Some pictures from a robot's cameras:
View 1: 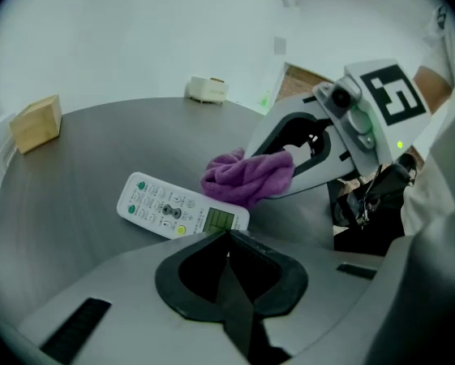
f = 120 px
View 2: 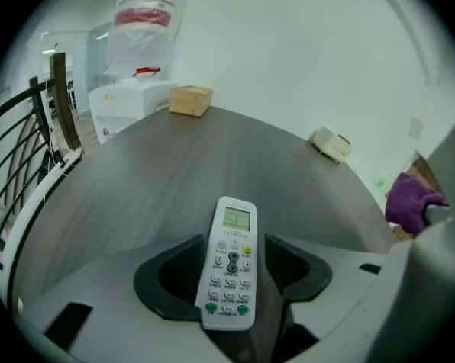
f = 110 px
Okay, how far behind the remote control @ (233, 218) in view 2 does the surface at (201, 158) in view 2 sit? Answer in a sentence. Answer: The surface at (201, 158) in view 2 is more remote from the camera than the remote control @ (233, 218) in view 2 by 3.4 inches.
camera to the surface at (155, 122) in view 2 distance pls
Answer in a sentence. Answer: The camera sees the surface at (155, 122) in view 2 at a depth of 11.0 inches.
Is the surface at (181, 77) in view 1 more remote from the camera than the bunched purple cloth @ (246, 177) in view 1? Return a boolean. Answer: True
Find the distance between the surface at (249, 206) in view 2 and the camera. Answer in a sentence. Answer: The surface at (249, 206) in view 2 lies at roughly 5.7 inches from the camera.
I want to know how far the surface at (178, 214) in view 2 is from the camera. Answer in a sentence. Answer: Relative to the camera, the surface at (178, 214) in view 2 sits at a depth of 5.1 inches.
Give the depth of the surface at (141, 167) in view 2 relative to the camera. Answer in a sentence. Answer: The camera sees the surface at (141, 167) in view 2 at a depth of 6.4 inches.
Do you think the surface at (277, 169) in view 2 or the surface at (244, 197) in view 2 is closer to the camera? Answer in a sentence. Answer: Of the two, the surface at (277, 169) in view 2 and the surface at (244, 197) in view 2, the one nearest the camera is the surface at (244, 197) in view 2.
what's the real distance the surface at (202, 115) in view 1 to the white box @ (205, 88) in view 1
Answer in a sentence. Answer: Going straight from the surface at (202, 115) in view 1 to the white box @ (205, 88) in view 1 covers 10.1 inches.
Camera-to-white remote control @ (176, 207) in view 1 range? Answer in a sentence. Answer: The distance from the camera to the white remote control @ (176, 207) in view 1 comes out to 4.2 inches.
